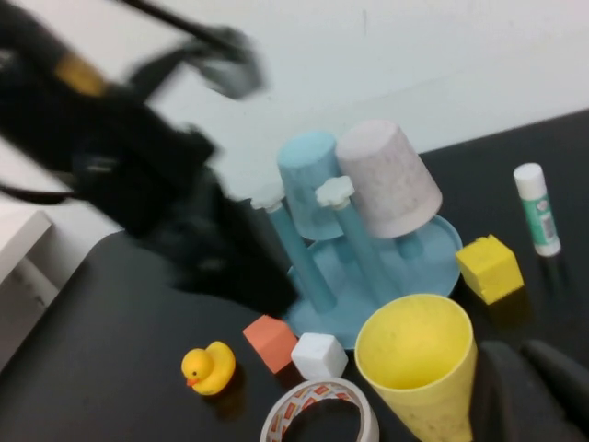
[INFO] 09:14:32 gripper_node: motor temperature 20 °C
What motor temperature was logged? The logged motor temperature was 20 °C.
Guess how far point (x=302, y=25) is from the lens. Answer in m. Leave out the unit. 0.558
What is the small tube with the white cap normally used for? Gluing paper
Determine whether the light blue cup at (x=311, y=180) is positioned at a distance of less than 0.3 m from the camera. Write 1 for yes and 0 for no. 0
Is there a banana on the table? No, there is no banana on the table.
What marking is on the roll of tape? Reddish-orange and white printed markings
